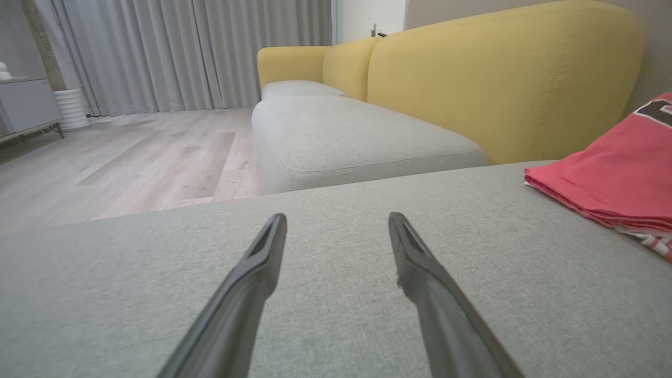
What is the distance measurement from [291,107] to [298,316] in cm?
93.8

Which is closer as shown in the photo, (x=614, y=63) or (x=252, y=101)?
(x=614, y=63)

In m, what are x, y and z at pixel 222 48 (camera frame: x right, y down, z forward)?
(-1.326, -1.783, 2.966)

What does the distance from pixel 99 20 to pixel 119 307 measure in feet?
12.782

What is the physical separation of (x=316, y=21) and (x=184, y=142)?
230.5 cm

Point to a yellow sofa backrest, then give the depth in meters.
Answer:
(499, 79), 0.654 meters

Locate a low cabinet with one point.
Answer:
(26, 105)

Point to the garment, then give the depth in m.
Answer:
(614, 163), 0.281 m

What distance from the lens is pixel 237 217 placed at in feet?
0.941

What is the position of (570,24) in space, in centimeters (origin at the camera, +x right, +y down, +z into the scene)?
(49.6, -37.0, 50.8)

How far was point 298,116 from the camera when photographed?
0.843 meters

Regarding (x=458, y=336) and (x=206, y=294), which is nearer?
(x=458, y=336)

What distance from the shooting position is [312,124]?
74.2 cm

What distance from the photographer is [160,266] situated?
0.209 m

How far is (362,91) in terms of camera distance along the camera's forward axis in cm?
159.9

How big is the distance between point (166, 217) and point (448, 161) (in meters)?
0.573

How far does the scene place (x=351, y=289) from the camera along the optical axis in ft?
0.602

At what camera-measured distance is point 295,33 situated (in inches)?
121.75

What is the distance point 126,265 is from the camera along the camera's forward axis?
212 mm

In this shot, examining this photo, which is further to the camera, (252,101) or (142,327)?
(252,101)
